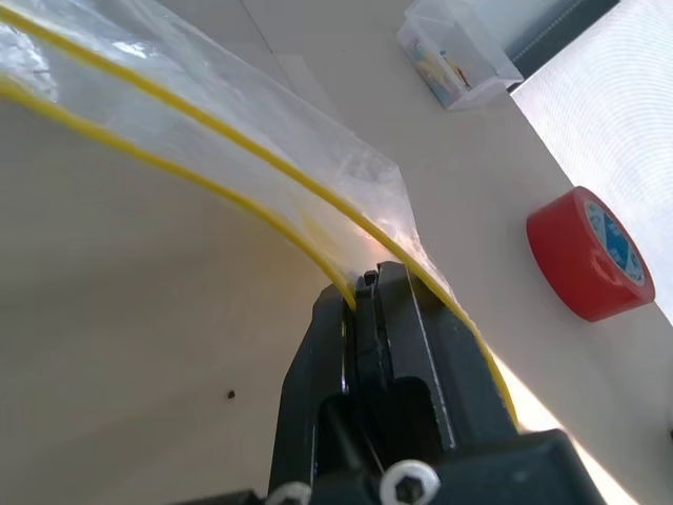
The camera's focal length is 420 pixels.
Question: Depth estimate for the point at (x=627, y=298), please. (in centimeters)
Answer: I'd say 35.4 cm.

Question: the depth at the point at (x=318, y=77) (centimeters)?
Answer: Close to 30.2 cm.

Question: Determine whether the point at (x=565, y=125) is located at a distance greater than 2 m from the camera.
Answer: no

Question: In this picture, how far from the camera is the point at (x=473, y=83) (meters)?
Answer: Its depth is about 0.422 m.

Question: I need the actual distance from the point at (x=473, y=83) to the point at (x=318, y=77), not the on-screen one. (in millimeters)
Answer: Looks like 202 mm.

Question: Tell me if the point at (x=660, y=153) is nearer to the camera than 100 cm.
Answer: yes

